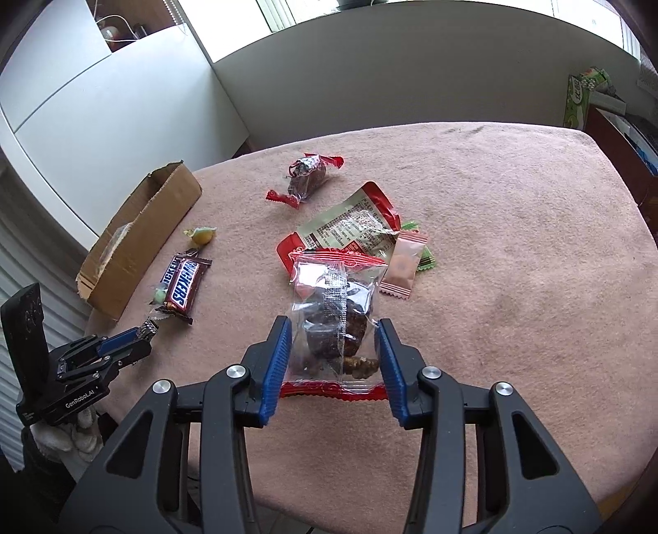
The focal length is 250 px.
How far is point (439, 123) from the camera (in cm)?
27.3
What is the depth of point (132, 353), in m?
0.166
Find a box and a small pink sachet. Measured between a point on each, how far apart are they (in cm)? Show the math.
Box: pixel (165, 195), depth ≈ 29.8 cm
Small pink sachet: pixel (398, 279), depth ≈ 16.9 cm
Offset in the image plane ≈ 30.1 cm
Depth offset = 29.8 - 16.9 = 12.9 cm
Straight-line distance = sqrt(offset in the image plane^2 + depth offset^2) = sqrt(30.1^2 + 12.9^2) = 32.7 cm
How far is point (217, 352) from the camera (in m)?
0.184
